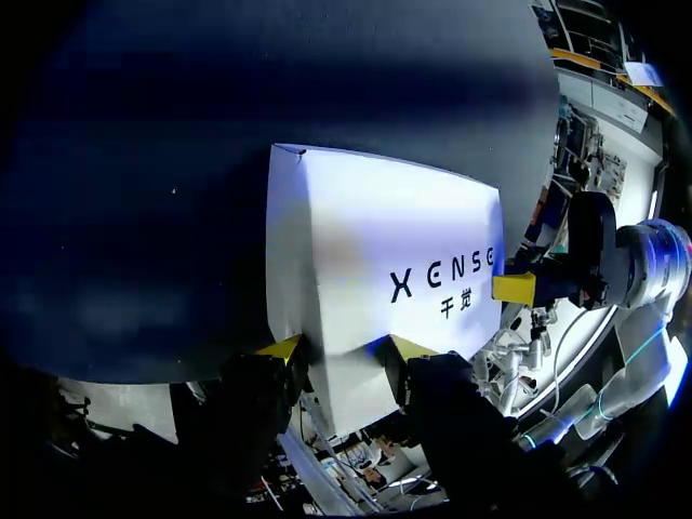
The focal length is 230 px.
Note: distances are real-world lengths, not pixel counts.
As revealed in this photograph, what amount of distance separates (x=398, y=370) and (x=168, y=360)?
192 mm

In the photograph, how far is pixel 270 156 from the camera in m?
0.112

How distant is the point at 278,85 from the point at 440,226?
122mm

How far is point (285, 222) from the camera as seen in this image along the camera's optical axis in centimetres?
10.1

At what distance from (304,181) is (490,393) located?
6.032ft

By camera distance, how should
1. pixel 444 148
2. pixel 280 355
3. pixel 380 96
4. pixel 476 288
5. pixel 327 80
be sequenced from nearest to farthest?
pixel 280 355 → pixel 327 80 → pixel 380 96 → pixel 476 288 → pixel 444 148

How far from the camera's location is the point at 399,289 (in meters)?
0.107

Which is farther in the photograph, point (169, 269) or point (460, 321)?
point (460, 321)

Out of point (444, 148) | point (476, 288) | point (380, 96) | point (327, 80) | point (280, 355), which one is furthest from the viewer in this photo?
point (444, 148)

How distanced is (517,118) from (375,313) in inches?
14.35

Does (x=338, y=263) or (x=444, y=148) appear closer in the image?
(x=338, y=263)

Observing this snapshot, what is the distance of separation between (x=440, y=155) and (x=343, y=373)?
0.633ft

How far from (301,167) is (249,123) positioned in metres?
0.053

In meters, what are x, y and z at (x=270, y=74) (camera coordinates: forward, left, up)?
(0.090, 0.042, 0.097)

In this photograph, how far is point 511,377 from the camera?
953 mm

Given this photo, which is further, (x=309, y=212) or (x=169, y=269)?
(x=169, y=269)

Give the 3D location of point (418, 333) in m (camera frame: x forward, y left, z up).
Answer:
(0.118, -0.040, -0.044)

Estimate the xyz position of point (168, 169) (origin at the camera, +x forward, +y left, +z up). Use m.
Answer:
(0.087, 0.095, 0.045)

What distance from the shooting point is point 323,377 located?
0.092 m

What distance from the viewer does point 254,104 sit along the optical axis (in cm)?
9.6

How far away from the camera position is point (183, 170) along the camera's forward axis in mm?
93

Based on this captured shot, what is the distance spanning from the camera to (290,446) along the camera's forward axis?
0.654m

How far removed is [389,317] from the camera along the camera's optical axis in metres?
0.105
